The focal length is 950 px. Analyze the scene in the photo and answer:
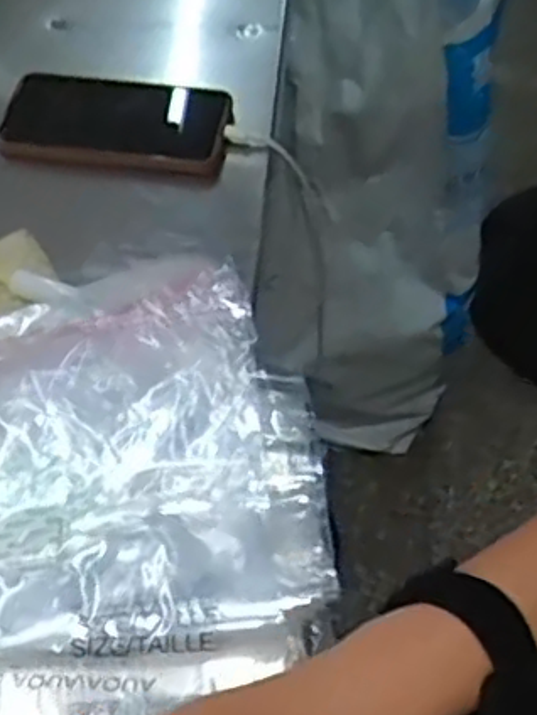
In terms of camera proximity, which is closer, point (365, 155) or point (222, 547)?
point (222, 547)

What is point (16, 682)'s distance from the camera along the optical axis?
42.5 cm

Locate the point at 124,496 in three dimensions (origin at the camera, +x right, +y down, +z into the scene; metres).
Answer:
(-0.071, 0.068, 0.462)

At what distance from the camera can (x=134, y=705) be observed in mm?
420

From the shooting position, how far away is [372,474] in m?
1.297

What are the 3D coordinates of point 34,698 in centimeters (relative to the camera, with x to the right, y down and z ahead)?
(-10.5, 15.4, 42.2)

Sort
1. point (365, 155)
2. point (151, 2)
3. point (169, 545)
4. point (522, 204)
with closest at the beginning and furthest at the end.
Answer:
point (169, 545) < point (151, 2) < point (365, 155) < point (522, 204)

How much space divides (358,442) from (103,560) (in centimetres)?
86.1

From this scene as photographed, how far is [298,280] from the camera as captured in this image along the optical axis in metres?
1.077

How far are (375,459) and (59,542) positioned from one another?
87.7 cm

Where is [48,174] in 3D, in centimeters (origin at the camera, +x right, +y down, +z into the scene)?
(-15.3, -12.7, 65.8)

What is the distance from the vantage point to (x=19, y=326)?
545 millimetres

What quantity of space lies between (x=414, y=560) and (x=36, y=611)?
821mm

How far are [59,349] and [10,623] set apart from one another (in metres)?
0.157

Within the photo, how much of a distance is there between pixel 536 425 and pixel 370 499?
0.242 meters

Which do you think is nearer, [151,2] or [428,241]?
[151,2]

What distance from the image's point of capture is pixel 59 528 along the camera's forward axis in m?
0.455

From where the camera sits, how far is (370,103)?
0.934m

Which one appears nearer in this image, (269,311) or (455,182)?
(455,182)

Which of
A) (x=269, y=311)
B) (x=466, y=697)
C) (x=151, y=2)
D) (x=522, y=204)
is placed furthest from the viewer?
(x=522, y=204)

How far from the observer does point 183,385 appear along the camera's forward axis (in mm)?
495

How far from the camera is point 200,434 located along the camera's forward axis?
0.480 m

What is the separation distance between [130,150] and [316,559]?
0.330m
